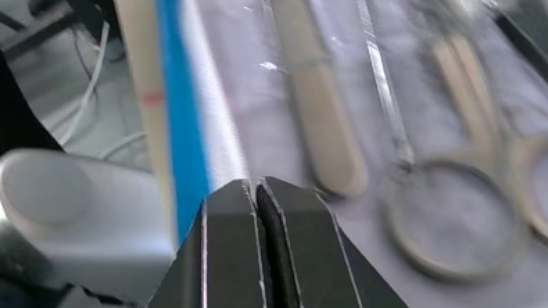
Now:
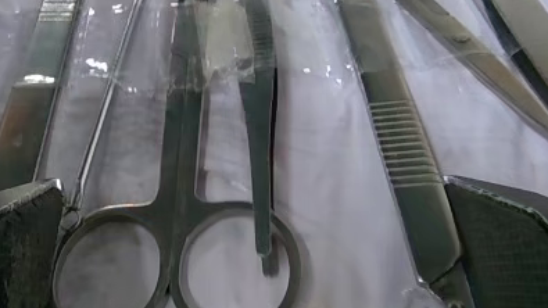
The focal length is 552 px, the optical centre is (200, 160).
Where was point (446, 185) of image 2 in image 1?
out of view
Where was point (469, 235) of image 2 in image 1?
out of view
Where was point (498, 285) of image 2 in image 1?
out of view
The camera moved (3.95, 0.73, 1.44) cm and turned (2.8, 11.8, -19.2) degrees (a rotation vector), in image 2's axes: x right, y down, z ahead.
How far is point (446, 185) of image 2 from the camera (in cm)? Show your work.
In image 1: out of view, so can't triangulate
Depth ≈ 9.6 cm
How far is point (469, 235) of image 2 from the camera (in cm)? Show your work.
In image 1: out of view, so can't triangulate
Depth ≈ 9.0 cm
